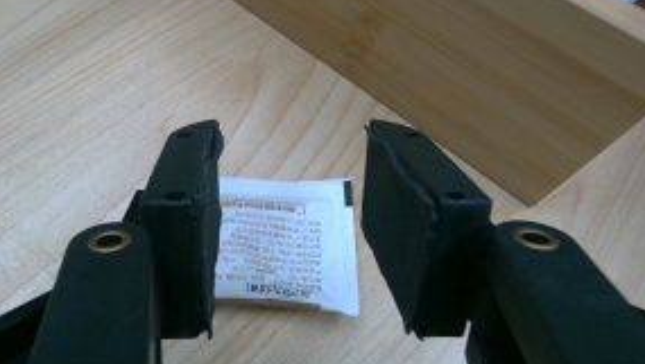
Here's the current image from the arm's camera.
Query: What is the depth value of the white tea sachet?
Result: 158 mm
